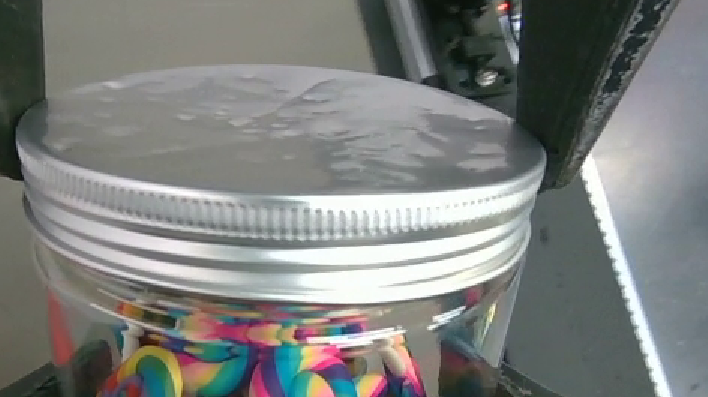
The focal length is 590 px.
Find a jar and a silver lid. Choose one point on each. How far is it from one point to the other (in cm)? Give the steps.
Jar: at (282, 249), depth ≈ 6.9 cm
Silver lid: at (285, 183), depth ≈ 7.0 cm
Difference in the image plane ≈ 0.8 cm
Depth difference = 7.0 - 6.9 = 0.1 cm
Straight-line distance = sqrt(difference in the image plane^2 + depth difference^2) = sqrt(0.8^2 + 0.1^2) = 0.8 cm
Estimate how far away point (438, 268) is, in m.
0.076
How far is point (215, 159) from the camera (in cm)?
7.9
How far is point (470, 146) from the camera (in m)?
0.089
